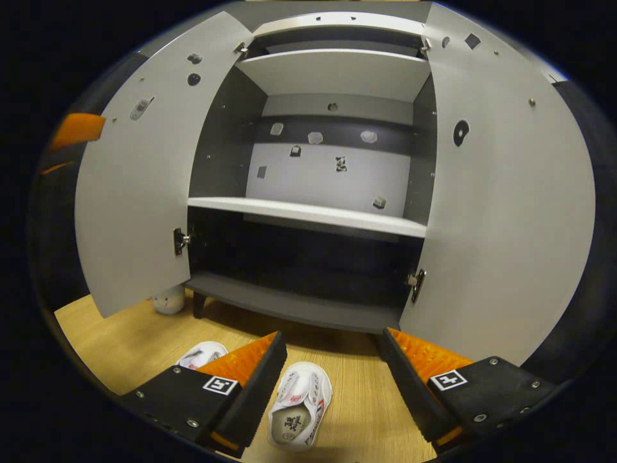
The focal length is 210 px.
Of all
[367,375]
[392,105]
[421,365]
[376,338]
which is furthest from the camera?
[392,105]

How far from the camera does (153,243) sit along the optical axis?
30.7 centimetres

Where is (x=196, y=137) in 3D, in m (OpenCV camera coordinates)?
(-0.251, -0.230, 0.357)

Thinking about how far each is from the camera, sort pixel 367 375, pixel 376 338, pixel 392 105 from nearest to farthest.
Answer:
1. pixel 367 375
2. pixel 376 338
3. pixel 392 105

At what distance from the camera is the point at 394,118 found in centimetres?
51.1

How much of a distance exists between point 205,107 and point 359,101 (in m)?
0.462

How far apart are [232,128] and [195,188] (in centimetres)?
22.3

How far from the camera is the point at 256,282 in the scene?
1.398 feet

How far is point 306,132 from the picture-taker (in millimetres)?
583

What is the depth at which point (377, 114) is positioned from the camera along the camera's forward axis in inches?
20.52

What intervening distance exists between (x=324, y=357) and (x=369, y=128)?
0.693 m

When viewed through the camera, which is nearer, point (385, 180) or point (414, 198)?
point (414, 198)

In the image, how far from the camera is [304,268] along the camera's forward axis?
1.781ft

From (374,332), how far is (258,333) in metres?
0.256

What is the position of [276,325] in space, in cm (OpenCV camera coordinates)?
(-8.1, 25.0, 43.8)

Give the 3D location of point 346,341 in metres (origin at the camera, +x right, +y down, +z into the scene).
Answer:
(0.079, 0.277, 0.389)

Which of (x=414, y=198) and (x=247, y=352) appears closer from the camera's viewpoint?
(x=247, y=352)

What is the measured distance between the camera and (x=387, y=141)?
0.533m

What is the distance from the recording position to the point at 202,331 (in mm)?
367

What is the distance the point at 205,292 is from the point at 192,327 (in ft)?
0.412

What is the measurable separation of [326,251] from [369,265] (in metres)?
0.128

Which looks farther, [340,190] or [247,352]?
[340,190]

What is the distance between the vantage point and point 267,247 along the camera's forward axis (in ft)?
2.001
